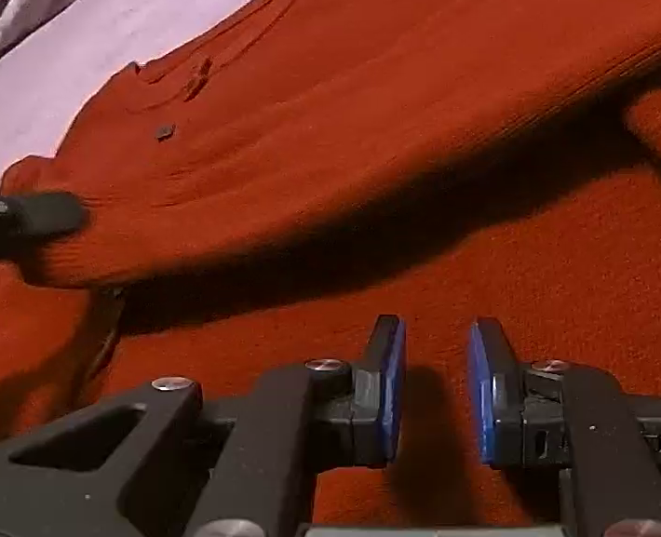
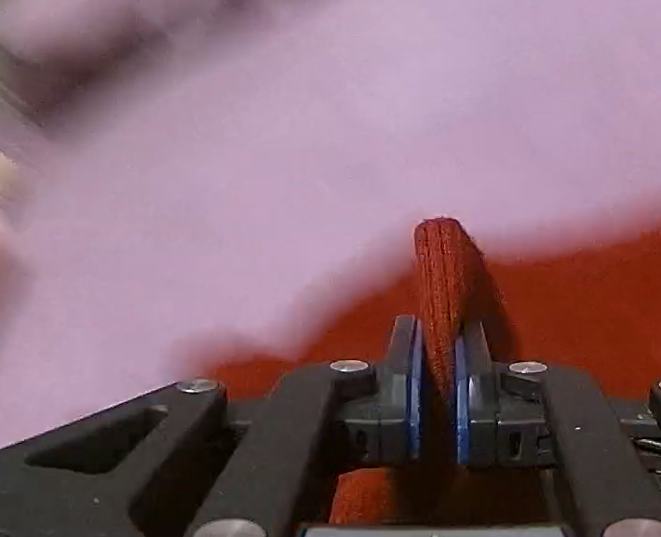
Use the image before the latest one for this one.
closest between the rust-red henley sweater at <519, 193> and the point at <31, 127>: rust-red henley sweater at <519, 193>
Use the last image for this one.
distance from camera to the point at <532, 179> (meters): 0.297
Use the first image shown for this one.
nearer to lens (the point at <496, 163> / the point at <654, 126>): point at <654, 126>
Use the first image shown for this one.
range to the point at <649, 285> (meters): 0.141
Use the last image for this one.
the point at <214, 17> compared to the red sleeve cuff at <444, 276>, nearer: red sleeve cuff at <444, 276>
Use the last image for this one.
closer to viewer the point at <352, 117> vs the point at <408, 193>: point at <408, 193>
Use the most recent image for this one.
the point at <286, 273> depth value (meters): 0.376
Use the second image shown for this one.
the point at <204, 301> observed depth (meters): 0.412
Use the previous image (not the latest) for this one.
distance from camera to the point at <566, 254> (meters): 0.159
